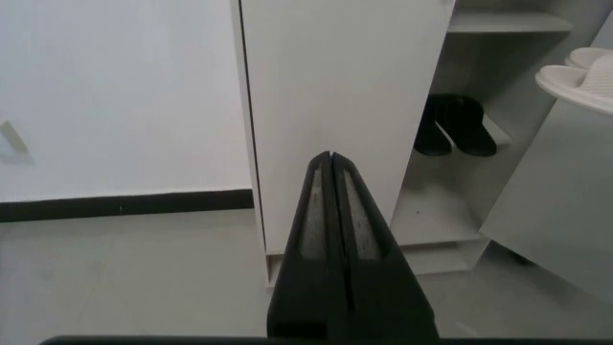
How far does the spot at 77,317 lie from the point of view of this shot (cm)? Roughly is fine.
65 cm
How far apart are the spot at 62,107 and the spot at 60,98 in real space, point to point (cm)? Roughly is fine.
2 cm
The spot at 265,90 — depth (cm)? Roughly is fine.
37 cm
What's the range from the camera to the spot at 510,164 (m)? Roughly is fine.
0.57 m
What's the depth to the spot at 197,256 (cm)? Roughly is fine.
75 cm
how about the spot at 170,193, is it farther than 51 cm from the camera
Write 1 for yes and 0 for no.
1
